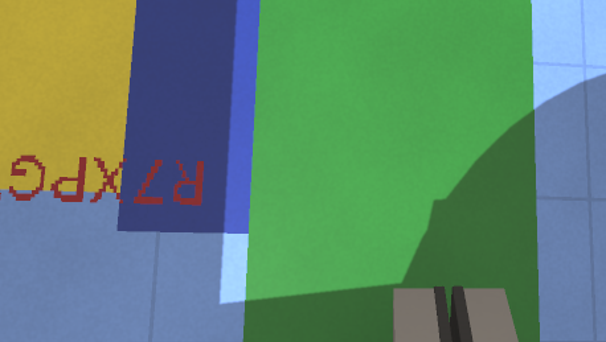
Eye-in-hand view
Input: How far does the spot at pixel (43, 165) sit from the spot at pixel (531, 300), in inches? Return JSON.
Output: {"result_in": 3.5}
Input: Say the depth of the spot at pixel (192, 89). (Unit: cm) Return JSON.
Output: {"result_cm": 11.4}
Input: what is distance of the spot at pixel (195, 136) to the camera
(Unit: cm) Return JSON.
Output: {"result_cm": 11.3}
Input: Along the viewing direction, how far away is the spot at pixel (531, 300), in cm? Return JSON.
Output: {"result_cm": 11.2}
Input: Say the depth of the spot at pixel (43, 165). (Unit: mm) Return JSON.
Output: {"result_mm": 112}
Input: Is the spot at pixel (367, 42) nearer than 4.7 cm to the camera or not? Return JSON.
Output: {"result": false}
